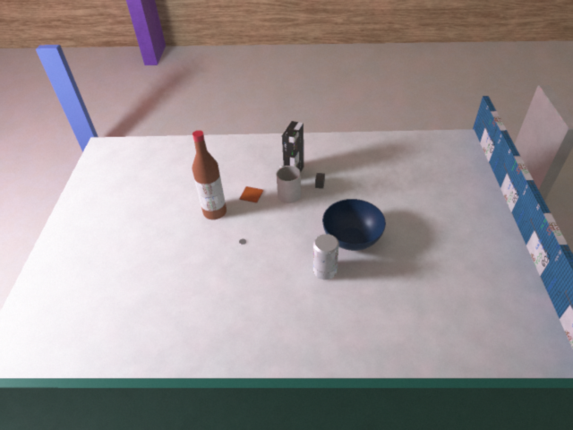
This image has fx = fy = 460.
point-to-point distance the tile at (251, 194)–the bowl at (354, 223) - 0.35 m
camera depth of the bottle at (208, 180) - 1.31 m
the tile at (251, 194) z distance from camera - 1.49 m
depth at the point at (144, 413) - 1.00 m
sensor-to-box at (294, 145) distance - 1.42 m
the bowl at (354, 223) camera distance - 1.38 m
the point at (565, 335) distance to camera - 1.11 m
